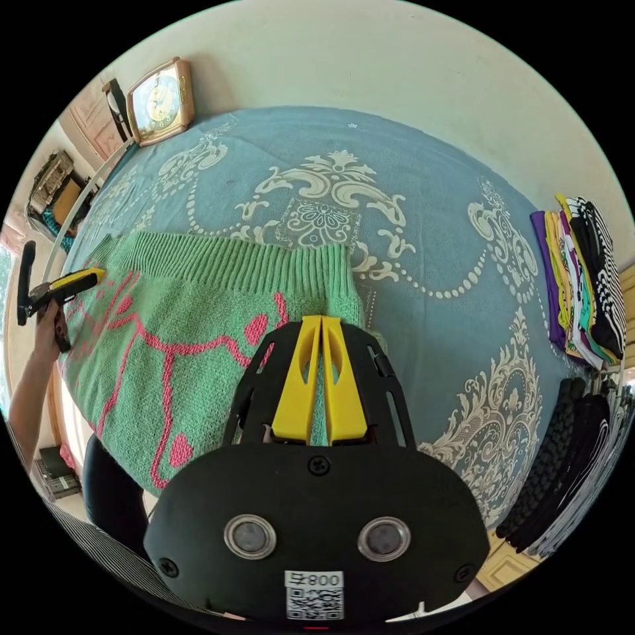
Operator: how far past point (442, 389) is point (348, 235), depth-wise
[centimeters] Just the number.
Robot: 3.7
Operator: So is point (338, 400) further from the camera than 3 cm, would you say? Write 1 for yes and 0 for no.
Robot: 1
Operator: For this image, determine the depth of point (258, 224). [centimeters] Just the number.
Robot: 21.6
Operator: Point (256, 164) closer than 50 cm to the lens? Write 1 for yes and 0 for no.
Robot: 1
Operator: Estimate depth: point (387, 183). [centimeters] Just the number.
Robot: 23.1
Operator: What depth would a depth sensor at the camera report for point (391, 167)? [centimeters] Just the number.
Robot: 23.8
